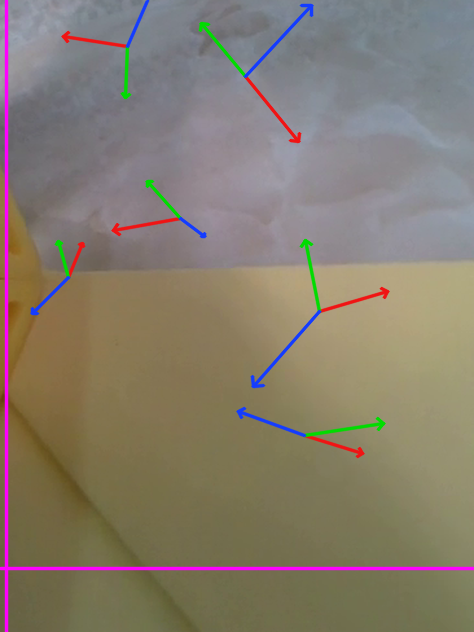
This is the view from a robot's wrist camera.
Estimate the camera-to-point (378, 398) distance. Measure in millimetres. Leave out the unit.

60

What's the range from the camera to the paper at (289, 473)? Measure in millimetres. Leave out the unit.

56

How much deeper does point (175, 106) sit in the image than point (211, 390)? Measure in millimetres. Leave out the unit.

63

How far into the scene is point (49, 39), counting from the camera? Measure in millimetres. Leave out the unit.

210

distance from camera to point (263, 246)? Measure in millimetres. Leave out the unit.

83

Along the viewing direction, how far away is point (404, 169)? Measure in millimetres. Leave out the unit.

89

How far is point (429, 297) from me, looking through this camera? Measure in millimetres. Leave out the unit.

68

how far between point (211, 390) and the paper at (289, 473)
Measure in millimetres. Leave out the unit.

15

